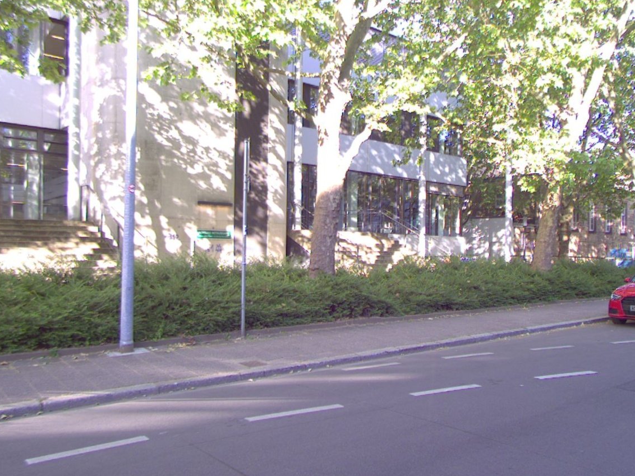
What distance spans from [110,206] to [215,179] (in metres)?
3.37

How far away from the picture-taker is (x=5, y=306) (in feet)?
25.0

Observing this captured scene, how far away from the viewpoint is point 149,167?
16.8 m

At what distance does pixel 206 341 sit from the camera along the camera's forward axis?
8804mm

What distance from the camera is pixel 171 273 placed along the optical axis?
1005 cm

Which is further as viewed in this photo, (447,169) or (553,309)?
(447,169)

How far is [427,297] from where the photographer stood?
495 inches

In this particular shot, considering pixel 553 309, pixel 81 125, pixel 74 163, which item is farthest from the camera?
pixel 81 125

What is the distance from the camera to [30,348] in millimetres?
7409

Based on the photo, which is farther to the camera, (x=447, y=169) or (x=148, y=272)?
(x=447, y=169)

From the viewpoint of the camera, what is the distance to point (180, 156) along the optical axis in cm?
1740

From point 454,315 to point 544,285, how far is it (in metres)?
4.67

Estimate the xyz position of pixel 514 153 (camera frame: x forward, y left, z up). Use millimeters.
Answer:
(17713, -6249, 2570)

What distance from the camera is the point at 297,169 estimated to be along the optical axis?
21.5m

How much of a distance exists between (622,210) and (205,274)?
4489 centimetres

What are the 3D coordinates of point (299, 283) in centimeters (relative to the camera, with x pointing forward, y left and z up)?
(1100, 35, -87)

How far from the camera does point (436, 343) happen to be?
953 cm

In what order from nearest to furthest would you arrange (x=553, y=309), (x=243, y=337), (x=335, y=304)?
1. (x=243, y=337)
2. (x=335, y=304)
3. (x=553, y=309)

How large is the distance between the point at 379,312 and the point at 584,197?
38.9m

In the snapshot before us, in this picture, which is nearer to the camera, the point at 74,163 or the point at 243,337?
the point at 243,337

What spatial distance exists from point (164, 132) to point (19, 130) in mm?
7486

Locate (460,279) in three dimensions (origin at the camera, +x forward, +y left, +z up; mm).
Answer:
(14438, -3718, -1045)

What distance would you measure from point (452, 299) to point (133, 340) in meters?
7.77
